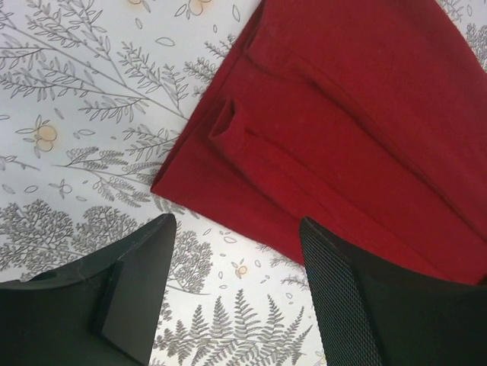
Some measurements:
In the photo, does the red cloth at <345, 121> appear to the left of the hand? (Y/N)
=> N
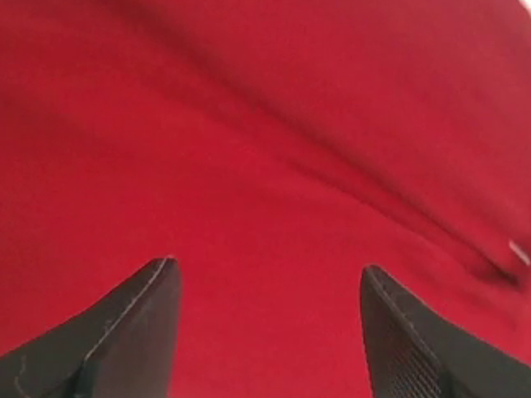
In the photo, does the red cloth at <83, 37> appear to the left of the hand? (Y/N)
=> Y
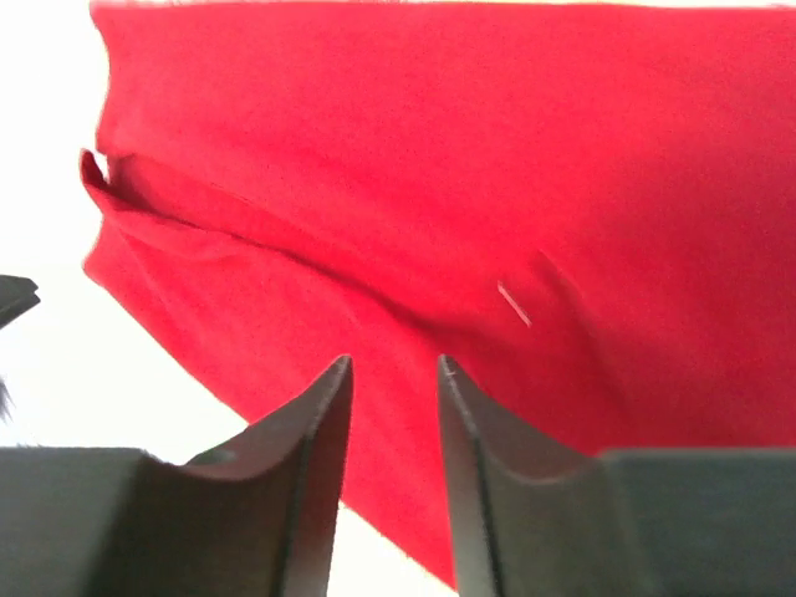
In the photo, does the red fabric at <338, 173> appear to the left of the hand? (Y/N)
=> Y
